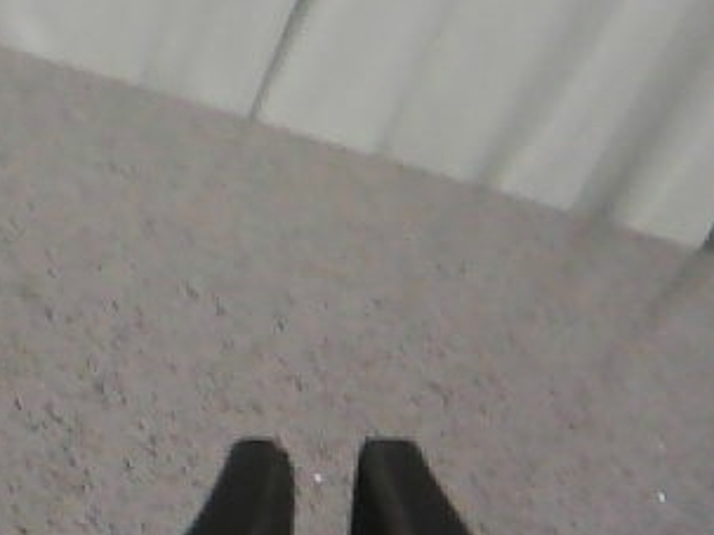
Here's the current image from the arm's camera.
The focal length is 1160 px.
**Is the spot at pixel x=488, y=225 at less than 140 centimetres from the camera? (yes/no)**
Yes

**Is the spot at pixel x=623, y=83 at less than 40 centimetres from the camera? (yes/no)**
No

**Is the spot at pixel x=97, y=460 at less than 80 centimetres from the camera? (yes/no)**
Yes

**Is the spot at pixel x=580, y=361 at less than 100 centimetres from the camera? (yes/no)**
Yes

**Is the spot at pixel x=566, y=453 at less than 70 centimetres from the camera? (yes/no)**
Yes

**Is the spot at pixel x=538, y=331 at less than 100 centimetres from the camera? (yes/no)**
Yes

